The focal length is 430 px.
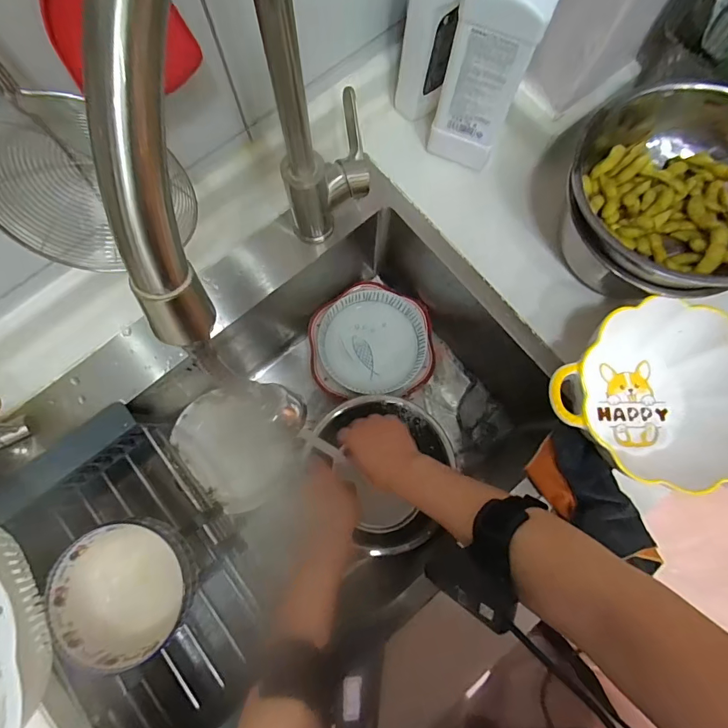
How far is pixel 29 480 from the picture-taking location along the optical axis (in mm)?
484

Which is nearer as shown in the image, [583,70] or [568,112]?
[583,70]

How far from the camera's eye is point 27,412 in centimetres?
48.9

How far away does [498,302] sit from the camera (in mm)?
514

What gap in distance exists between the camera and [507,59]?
15.36 inches

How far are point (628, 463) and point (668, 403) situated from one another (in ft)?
0.28

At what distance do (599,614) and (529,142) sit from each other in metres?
0.49

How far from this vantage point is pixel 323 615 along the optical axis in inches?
13.78

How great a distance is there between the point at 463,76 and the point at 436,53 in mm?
63

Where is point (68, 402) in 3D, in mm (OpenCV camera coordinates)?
(-337, 44, 486)

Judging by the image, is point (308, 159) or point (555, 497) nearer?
point (308, 159)

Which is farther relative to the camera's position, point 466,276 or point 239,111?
point 466,276

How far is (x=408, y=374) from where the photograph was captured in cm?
63.6

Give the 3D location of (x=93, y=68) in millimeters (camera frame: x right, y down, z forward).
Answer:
(-83, -91, 131)

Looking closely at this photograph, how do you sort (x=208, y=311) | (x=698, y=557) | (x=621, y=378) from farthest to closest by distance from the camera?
(x=698, y=557)
(x=621, y=378)
(x=208, y=311)

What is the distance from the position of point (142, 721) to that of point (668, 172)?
828 millimetres

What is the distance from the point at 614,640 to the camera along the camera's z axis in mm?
271

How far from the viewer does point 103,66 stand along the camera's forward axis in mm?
132

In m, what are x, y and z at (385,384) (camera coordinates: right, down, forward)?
(0.033, 0.030, 0.641)

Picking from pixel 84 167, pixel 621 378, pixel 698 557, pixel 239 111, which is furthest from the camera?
pixel 698 557

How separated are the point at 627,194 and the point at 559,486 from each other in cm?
31.6

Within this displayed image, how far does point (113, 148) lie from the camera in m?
0.14

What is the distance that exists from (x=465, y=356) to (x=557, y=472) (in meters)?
0.26
